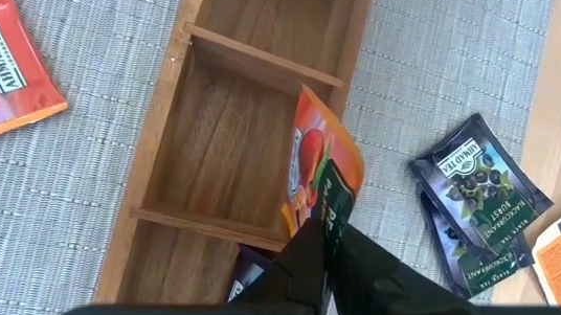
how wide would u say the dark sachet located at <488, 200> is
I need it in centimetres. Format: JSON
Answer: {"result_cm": 8}
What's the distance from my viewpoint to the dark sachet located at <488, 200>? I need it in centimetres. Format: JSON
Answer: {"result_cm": 22}
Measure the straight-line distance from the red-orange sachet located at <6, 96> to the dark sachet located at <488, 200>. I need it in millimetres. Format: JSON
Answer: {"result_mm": 270}
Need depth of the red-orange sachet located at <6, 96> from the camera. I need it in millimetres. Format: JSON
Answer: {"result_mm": 156}
